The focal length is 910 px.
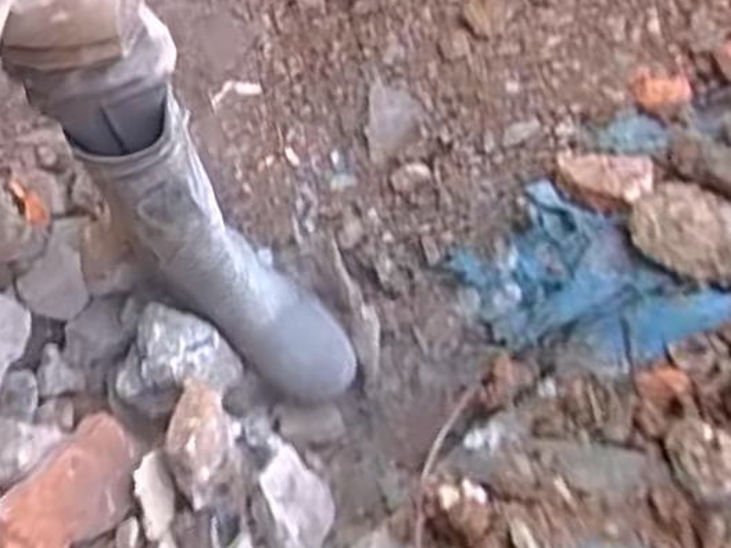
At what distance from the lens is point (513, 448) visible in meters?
0.778

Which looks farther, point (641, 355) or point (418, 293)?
point (418, 293)

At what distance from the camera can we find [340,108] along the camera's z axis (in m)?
1.016

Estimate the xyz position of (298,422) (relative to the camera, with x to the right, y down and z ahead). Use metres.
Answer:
(-0.071, 0.153, 0.961)

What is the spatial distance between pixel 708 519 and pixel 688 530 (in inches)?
0.64

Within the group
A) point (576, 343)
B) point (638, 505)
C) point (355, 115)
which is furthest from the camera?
point (355, 115)

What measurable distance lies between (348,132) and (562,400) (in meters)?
0.376

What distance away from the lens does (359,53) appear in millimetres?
1017

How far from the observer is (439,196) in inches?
37.39

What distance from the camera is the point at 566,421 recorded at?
793mm

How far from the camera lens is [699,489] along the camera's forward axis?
2.376 feet

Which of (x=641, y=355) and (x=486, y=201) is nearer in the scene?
(x=641, y=355)

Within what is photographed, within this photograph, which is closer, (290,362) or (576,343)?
(576,343)

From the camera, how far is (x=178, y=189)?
2.540 ft

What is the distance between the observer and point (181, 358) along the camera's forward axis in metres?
0.895

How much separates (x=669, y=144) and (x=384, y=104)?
289 mm

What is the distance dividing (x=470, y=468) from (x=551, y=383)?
0.104 meters

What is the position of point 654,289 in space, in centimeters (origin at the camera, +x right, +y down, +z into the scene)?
(24.7, 1.1, 82.7)

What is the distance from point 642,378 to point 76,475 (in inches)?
19.37

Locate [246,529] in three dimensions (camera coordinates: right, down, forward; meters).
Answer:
(-0.112, 0.234, 0.855)

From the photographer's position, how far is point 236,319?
92.4cm

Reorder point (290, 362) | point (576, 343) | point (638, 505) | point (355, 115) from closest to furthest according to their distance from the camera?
point (638, 505) < point (576, 343) < point (290, 362) < point (355, 115)

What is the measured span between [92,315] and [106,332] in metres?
0.024
